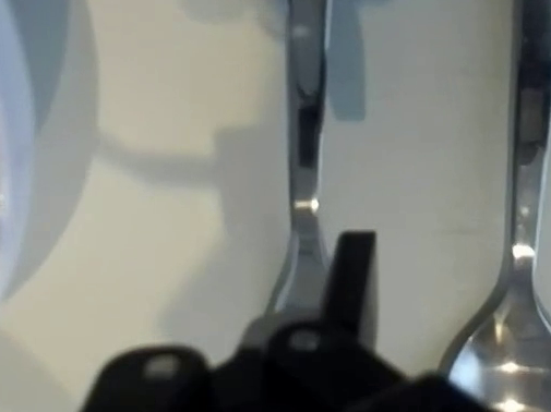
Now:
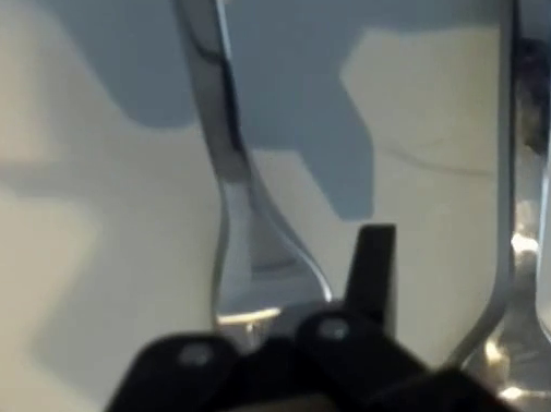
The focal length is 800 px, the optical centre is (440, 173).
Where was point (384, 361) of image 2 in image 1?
on the gripper
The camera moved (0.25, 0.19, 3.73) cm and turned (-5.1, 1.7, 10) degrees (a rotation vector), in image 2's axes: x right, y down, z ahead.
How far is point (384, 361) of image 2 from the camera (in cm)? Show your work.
In image 1: it moves with the camera, so can't triangulate
Estimated depth ≈ 10.9 cm
